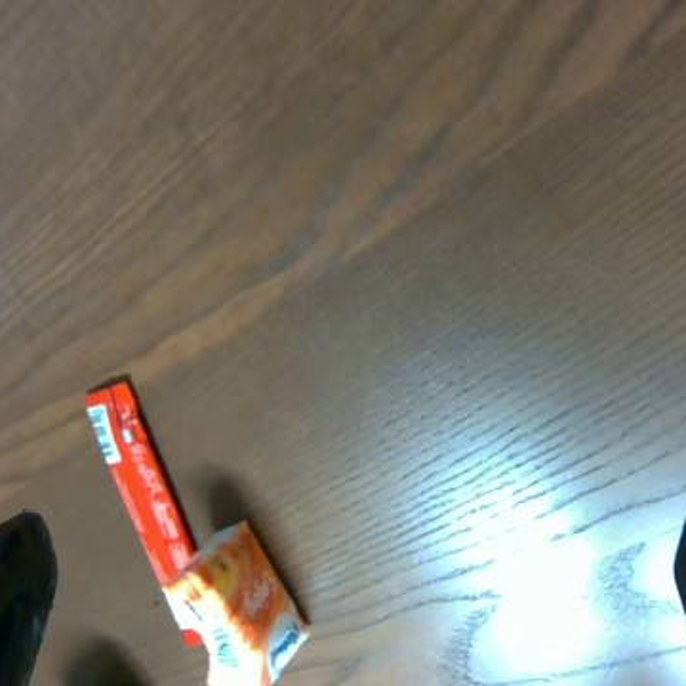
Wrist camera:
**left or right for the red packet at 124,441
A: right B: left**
B

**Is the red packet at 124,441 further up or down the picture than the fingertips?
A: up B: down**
A

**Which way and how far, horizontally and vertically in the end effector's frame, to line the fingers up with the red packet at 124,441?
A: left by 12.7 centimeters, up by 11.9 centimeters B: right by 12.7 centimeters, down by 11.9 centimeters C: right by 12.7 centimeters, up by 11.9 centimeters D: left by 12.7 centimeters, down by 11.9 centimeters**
D

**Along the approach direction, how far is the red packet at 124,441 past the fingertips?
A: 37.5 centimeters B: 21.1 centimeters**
B

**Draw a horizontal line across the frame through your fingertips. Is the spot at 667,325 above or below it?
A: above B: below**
A

